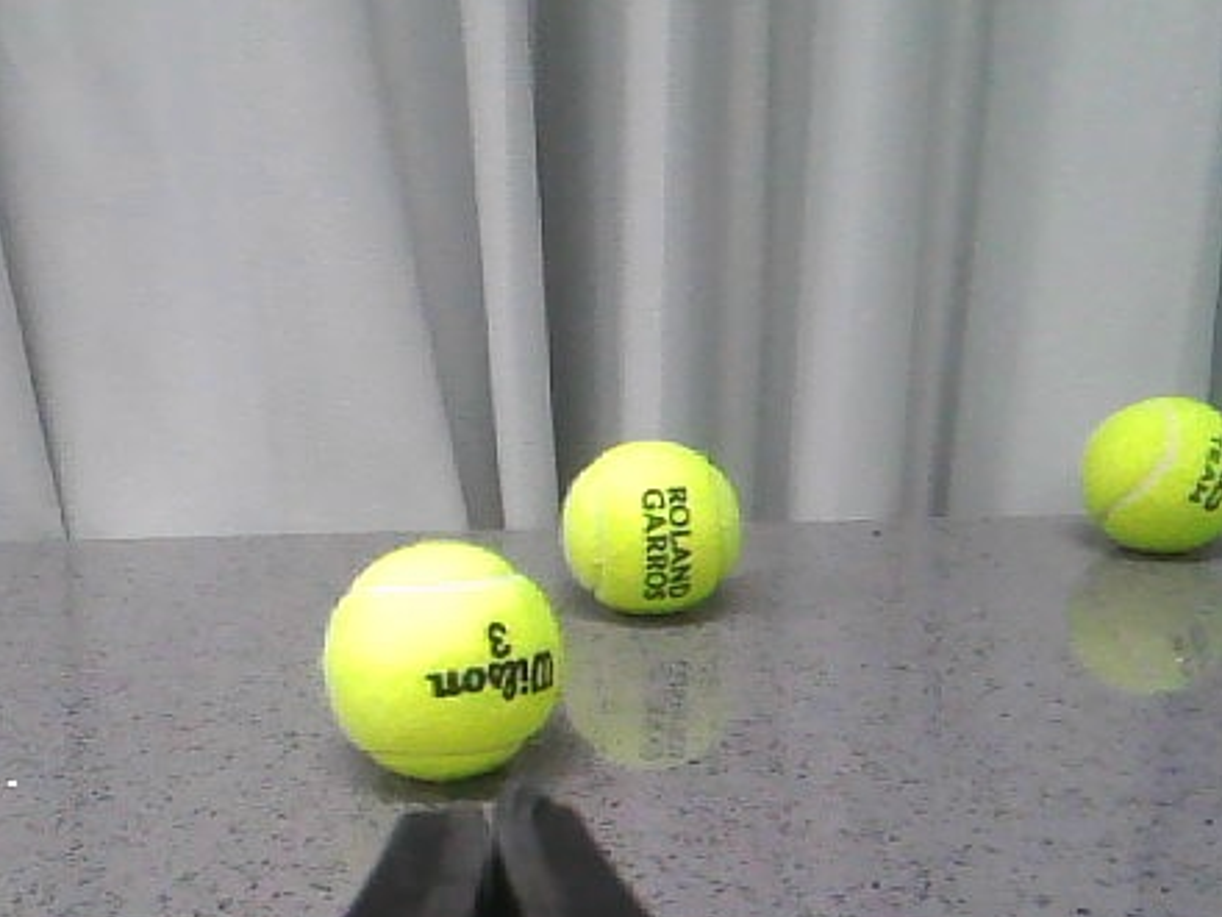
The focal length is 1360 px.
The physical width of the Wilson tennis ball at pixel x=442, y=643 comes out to 67 mm.
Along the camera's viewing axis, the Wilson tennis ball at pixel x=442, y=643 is 363 mm out.
